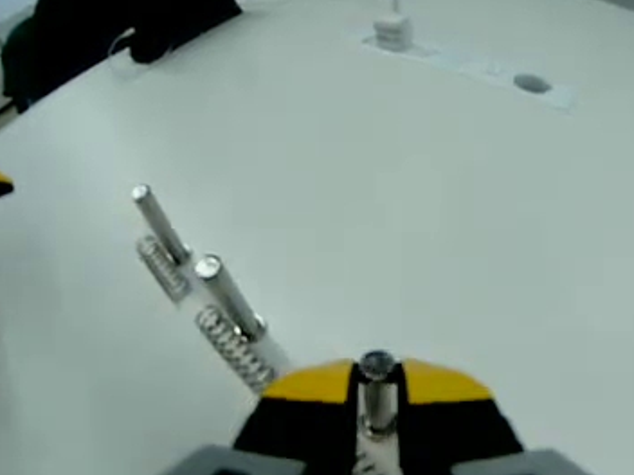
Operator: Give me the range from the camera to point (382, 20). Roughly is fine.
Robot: I'd estimate 366 mm.
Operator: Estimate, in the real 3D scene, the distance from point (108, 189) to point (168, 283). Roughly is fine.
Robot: Roughly 143 mm.
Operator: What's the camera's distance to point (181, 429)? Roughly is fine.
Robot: About 163 mm.
